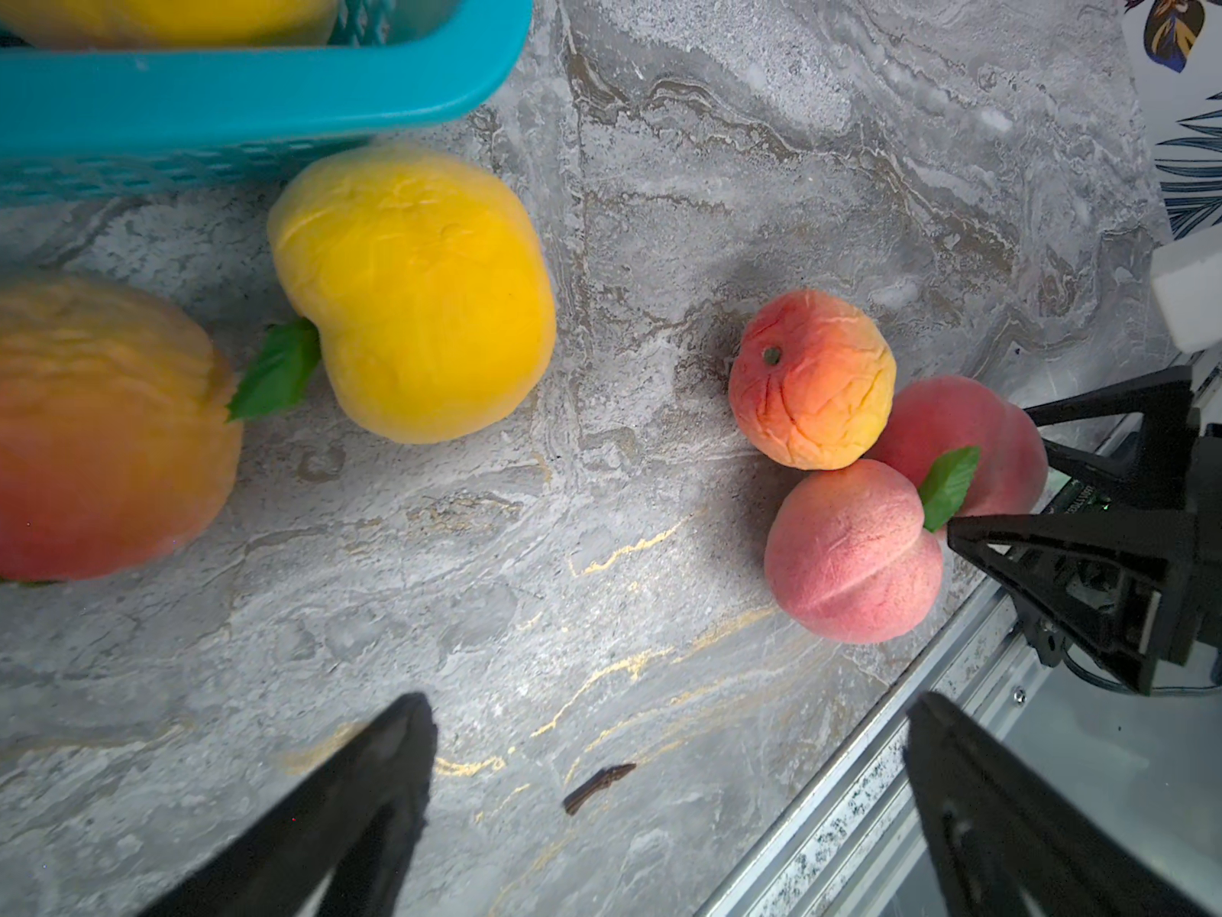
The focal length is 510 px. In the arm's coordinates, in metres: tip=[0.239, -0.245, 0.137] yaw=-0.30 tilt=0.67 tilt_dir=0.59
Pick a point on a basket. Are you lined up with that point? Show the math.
Basket: pixel (72, 122)
Spot straight below the gripper: (536, 579)
Error right in the picture ≈ -0.091 m
Error up in the picture ≈ 0.094 m
Picture right, in the arm's axes = (cos(yaw), sin(yaw)) = (cos(-0.30), sin(-0.30)) = (0.955, -0.296)
Picture up, in the arm's axes = (-sin(yaw), cos(yaw)) = (0.296, 0.955)
Move = error right × picture right + error up × picture up = -0.091 × (0.955, -0.296) + 0.094 × (0.296, 0.955) = (-0.059, 0.117) m
New position = tip + move = (0.239, -0.245) + (-0.059, 0.117) = (0.180, -0.128) m
Length of the move = √((-0.059)² + 0.117²) = 0.131 m
Lined up (within 0.02 m)? 0.131 ≥ 0.02, so no
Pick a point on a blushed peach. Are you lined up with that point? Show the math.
Blushed peach: pixel (851, 558)
Spot straight below the gripper: (536, 579)
Error right in the picture ≈ 0.109 m
Error up in the picture ≈ 0.009 m
Picture right, in the arm's axes = (cos(yaw), sin(yaw)) = (cos(-0.30), sin(-0.30)) = (0.955, -0.296)
Picture up, in the arm's axes = (-sin(yaw), cos(yaw)) = (0.296, 0.955)
Move = error right × picture right + error up × picture up = 0.109 × (0.955, -0.296) + 0.009 × (0.296, 0.955) = (0.107, -0.024) m
New position = tip + move = (0.239, -0.245) + (0.107, -0.024) = (0.346, -0.269) m
Length of the move = √(0.107² + (-0.024)²) = 0.110 m
Lined up (within 0.02 m)? 0.110 ≥ 0.02, so no
